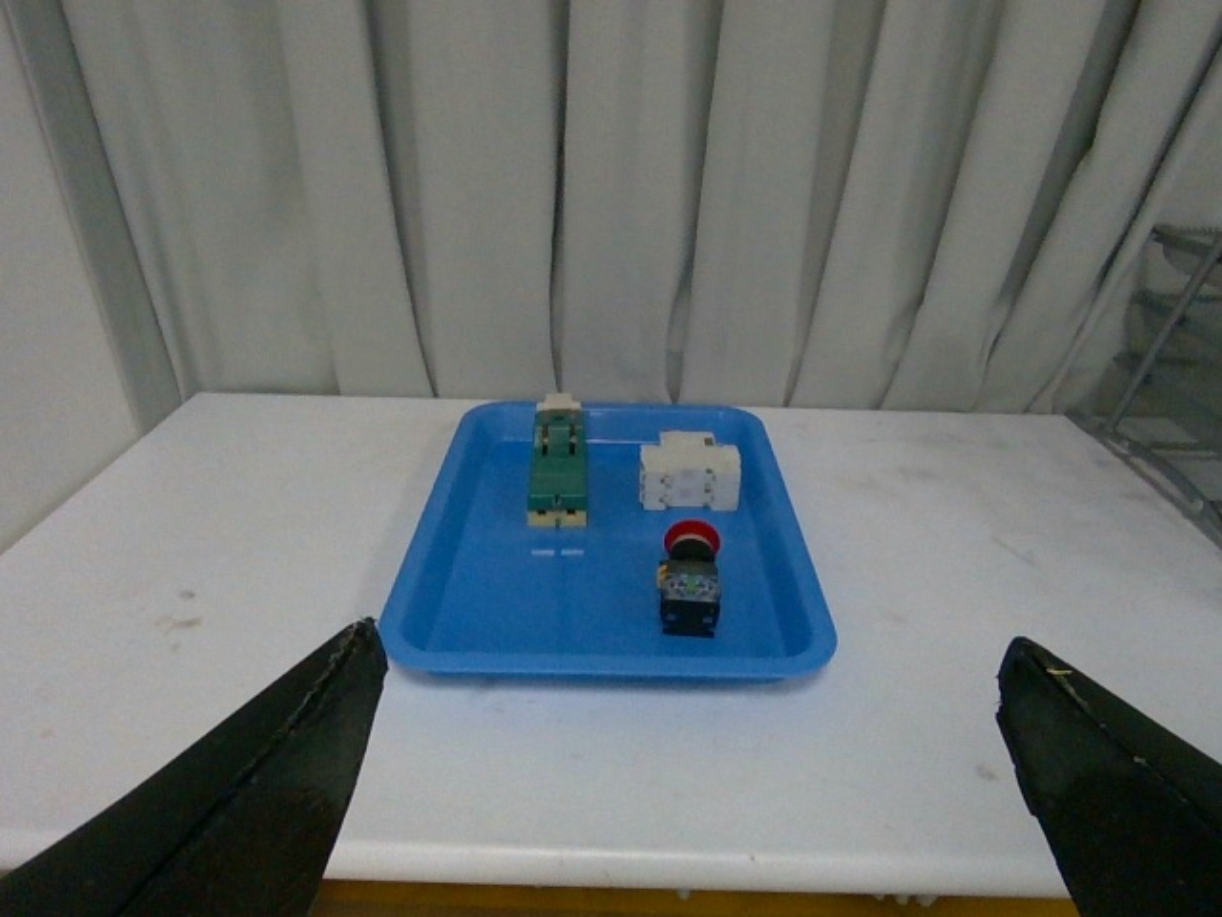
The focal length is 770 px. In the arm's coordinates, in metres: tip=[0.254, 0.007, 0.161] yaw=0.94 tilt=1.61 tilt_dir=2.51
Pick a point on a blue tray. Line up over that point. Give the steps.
Blue tray: at (493, 597)
Where the gripper would land: below the image
Error right in the image ≈ -0.080 m
Error up in the image ≈ 0.329 m
Image right, in the arm's axes = (cos(yaw), sin(yaw)) = (cos(0.94), sin(0.94)) = (0.590, 0.808)
Image up, in the arm's axes = (-sin(yaw), cos(yaw)) = (-0.808, 0.590)
Move = error right × image right + error up × image up = -0.080 × (0.590, 0.808) + 0.329 × (-0.808, 0.590) = (-0.313, 0.129) m
New position = tip + move = (0.254, 0.007) + (-0.313, 0.129) = (-0.059, 0.136) m
Distance to move = √((-0.313)² + 0.129²) = 0.339 m
Lined up before moving (within 0.02 m)? 0.339 ≥ 0.02, so no
